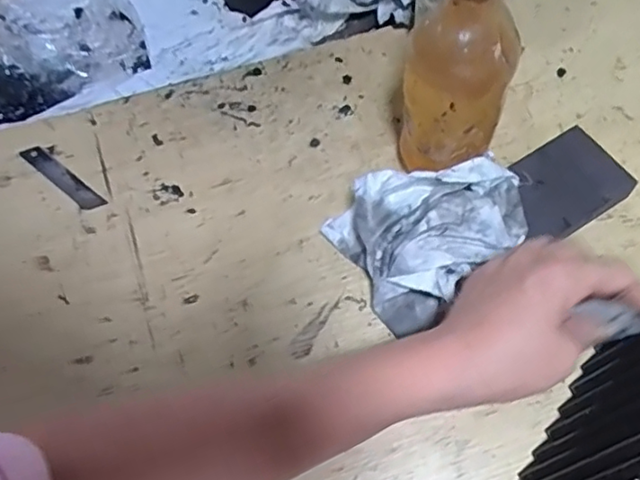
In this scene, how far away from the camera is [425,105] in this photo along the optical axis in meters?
0.402

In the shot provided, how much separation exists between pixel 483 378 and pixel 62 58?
1.709 ft

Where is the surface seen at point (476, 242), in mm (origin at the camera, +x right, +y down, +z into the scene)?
(108, 2, 408)

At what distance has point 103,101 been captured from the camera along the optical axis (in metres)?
0.585

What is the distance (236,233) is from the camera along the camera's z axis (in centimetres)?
49.8

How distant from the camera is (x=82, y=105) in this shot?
23.02 inches

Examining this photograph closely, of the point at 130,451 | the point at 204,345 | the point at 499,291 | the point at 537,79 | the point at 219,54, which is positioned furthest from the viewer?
the point at 219,54

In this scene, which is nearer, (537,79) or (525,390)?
(525,390)

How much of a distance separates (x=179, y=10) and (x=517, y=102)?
0.372 m

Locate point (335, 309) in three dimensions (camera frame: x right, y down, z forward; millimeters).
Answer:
(12, 53, 458)

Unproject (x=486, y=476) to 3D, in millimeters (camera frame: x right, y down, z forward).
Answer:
(112, 158, 394)

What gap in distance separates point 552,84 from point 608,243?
0.531 ft

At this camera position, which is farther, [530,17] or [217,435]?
[530,17]

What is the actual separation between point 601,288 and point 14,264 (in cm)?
44.5

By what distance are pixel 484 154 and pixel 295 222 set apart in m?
0.161

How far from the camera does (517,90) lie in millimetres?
530

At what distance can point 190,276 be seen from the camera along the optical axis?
19.02 inches

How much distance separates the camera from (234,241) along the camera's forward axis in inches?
19.47

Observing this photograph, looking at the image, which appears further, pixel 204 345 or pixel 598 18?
pixel 598 18

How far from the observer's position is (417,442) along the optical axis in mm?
408

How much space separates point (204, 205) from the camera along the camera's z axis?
512 millimetres

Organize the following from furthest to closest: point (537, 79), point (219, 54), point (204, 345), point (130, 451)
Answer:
point (219, 54), point (537, 79), point (204, 345), point (130, 451)

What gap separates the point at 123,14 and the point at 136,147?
176 millimetres
